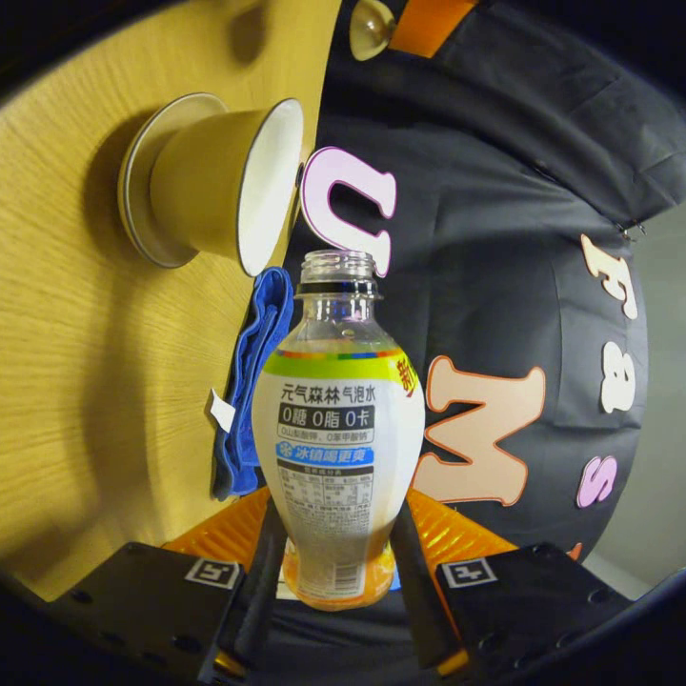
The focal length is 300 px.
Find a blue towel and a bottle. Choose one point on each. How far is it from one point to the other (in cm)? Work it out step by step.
Blue towel: pixel (268, 334), depth ~ 37.3 cm
Bottle: pixel (339, 413), depth ~ 8.1 cm
Offset in the image plane ~ 10.1 cm
Depth offset = 37.3 - 8.1 = 29.2 cm
Straight-line distance = sqrt(offset in the image plane**2 + depth offset**2) = sqrt(10.1**2 + 29.2**2) = 30.9 cm
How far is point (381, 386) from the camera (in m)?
0.085
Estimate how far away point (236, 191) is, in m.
0.064
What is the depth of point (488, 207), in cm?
72.8
